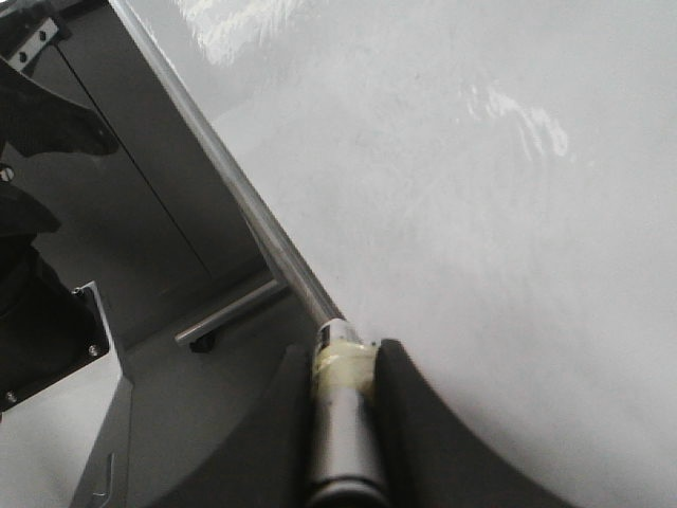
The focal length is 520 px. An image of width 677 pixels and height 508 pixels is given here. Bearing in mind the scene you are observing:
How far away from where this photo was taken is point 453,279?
0.777 feet

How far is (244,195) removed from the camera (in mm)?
378

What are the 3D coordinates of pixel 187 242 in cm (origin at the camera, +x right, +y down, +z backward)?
(-36.4, 0.0, -121.8)

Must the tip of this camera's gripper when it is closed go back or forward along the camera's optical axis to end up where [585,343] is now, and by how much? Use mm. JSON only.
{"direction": "forward", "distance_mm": 77}

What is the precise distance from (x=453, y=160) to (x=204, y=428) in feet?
3.970

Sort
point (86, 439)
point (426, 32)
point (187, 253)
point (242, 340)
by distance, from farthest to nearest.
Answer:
point (242, 340) > point (187, 253) > point (86, 439) > point (426, 32)

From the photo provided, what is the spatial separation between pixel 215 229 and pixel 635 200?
3.668ft

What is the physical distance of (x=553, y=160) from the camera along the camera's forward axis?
206 millimetres

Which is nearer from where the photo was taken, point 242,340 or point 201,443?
point 201,443

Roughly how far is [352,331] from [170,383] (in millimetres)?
1353

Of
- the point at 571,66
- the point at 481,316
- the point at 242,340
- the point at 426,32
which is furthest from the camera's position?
the point at 242,340

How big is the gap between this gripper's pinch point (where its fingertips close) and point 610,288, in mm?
121

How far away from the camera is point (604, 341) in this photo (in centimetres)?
18.9

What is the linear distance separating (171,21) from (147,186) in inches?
23.84

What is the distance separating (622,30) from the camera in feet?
0.617

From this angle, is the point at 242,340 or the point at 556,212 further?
the point at 242,340

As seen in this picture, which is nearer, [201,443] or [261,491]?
[261,491]

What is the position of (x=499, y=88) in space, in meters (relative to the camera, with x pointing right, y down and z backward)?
(0.068, -0.067, -0.224)

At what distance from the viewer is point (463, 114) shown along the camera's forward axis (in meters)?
0.237

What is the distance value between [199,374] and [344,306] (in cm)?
116.9

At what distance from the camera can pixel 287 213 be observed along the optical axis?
33.8cm

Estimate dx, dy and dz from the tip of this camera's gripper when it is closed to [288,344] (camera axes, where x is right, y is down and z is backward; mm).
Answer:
(-143, 234, -1239)

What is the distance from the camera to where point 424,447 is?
0.240ft

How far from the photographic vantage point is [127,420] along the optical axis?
1.413ft

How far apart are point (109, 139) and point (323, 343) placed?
22.7 cm

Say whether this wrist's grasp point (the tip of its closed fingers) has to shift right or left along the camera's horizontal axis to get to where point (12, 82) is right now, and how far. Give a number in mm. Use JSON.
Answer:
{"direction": "left", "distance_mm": 139}

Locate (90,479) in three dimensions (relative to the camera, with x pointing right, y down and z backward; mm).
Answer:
(-199, 187, -413)
